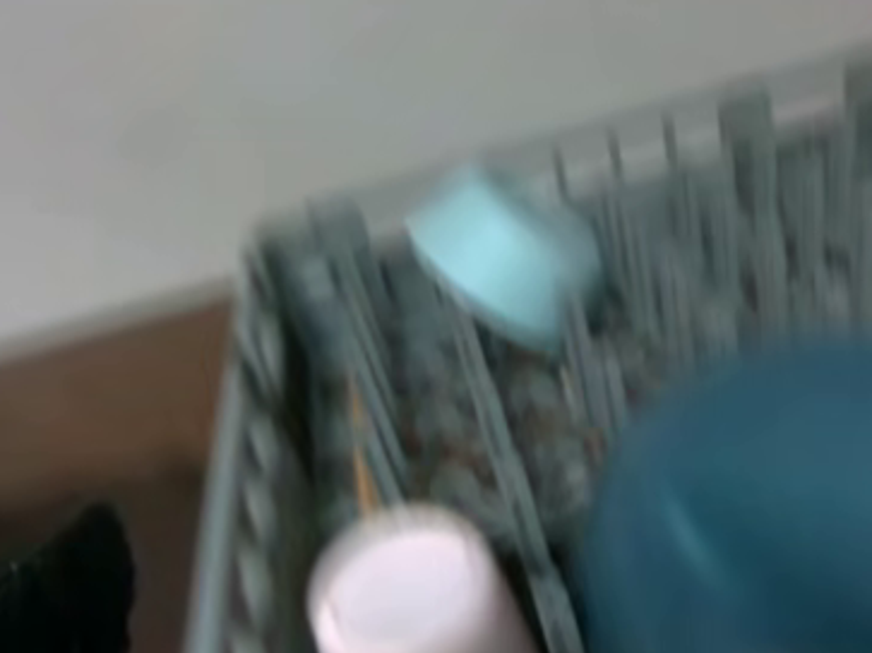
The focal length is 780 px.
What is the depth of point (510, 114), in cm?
62.8
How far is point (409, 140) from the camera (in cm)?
62.3
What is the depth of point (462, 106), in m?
0.619
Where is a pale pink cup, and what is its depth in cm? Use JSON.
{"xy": [423, 642], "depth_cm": 21.5}
